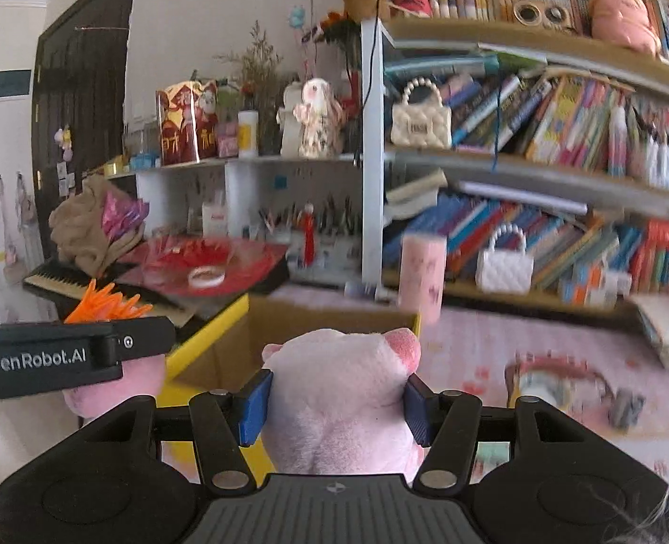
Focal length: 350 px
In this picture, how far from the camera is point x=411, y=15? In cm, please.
60.3 cm
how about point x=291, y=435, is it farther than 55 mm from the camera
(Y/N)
Y
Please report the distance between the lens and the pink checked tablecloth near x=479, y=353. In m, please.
0.556 m
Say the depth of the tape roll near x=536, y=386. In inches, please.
16.4 in
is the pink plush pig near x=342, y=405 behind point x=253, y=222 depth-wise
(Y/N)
N
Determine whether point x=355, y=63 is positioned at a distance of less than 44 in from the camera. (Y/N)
Y
